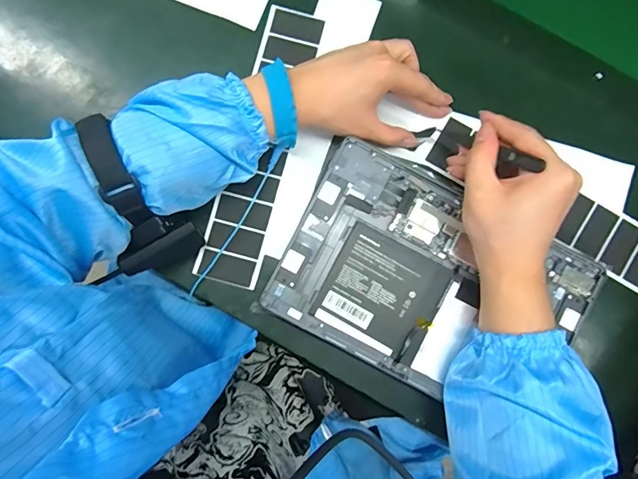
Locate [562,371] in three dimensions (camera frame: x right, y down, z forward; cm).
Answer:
(16.6, 9.0, 27.8)

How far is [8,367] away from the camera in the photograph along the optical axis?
0.615 ft

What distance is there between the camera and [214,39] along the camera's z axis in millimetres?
396

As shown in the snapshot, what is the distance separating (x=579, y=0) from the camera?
561mm

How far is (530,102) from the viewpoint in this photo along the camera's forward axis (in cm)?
40.0

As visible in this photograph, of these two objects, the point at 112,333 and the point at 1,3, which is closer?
the point at 112,333

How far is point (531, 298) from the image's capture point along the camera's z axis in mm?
292

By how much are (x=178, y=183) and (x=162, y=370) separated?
13.9 centimetres

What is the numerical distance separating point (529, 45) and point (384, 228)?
237 millimetres

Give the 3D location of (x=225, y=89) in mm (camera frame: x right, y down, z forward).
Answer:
(-75, -119, 323)

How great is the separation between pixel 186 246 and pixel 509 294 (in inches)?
10.45

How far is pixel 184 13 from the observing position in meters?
0.394

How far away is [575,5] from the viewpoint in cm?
56.5

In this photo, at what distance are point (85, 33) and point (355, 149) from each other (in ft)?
0.947

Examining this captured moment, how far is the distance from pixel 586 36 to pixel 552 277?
16.75 inches

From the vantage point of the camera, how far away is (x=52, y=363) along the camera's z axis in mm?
206

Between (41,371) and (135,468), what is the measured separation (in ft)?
0.218

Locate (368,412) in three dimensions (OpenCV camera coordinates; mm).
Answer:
(61, 214, 503)

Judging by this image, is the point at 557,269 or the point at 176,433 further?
the point at 557,269

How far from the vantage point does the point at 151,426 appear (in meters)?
0.208

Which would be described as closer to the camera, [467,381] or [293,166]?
[467,381]

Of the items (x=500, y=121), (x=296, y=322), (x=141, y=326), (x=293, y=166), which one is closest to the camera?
(x=141, y=326)

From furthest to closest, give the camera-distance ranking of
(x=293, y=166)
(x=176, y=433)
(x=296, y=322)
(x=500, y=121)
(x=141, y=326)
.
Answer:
(x=293, y=166), (x=296, y=322), (x=500, y=121), (x=141, y=326), (x=176, y=433)
